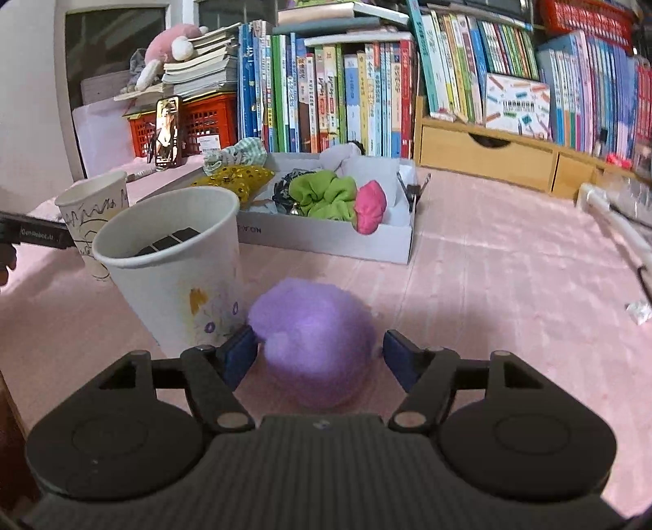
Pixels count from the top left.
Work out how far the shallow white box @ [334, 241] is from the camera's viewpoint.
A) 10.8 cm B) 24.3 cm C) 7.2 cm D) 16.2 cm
B) 24.3 cm

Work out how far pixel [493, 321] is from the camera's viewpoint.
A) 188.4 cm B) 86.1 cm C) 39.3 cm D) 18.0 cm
D) 18.0 cm

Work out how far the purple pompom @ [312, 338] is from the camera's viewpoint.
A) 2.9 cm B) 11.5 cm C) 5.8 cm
B) 11.5 cm

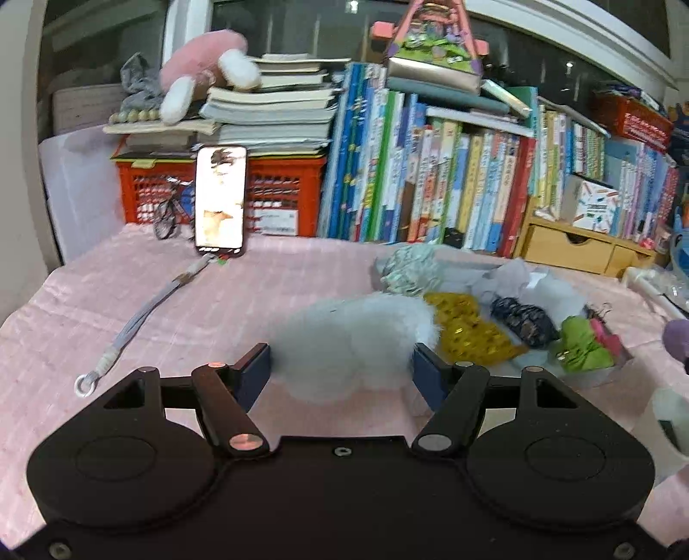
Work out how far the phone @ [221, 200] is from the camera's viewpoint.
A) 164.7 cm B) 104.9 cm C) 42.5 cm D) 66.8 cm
C) 42.5 cm

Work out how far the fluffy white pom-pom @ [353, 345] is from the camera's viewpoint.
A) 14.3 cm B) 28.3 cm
A) 14.3 cm

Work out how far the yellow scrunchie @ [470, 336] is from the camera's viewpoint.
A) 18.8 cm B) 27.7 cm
B) 27.7 cm

